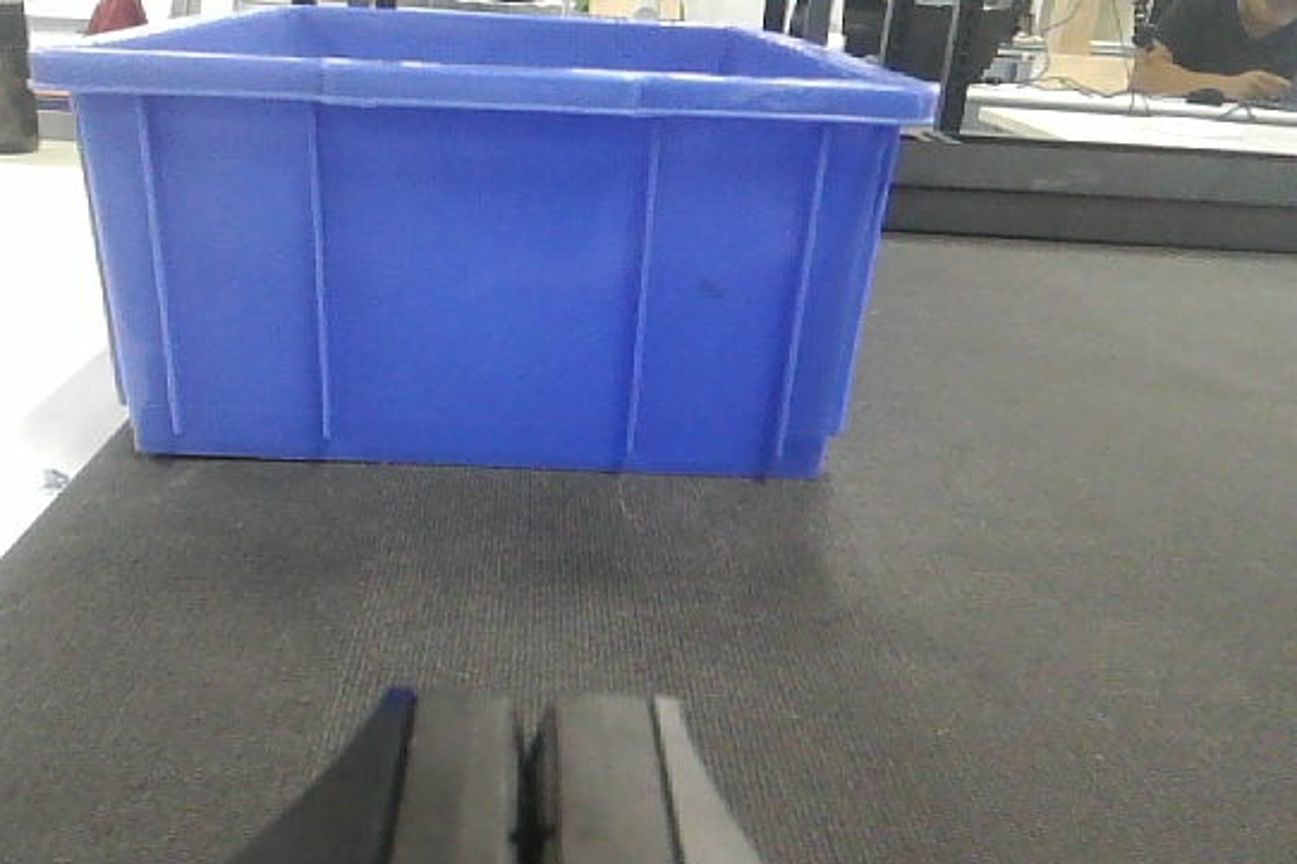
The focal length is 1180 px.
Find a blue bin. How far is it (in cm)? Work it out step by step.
Position in the image: (486, 240)
Opposite edges: (93, 225), (875, 254)
Size in pixels = sqrt((875 - 93)^2 + (254 - 225)^2) = 783 px
Physical size ≈ 32.1 cm
Distance from the camera = focal length * physical size / size in pixels = 1180 * 32.1 / 783 = 48.4 cm
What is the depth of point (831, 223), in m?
0.481
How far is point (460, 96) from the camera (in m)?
0.451
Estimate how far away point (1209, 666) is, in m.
0.400
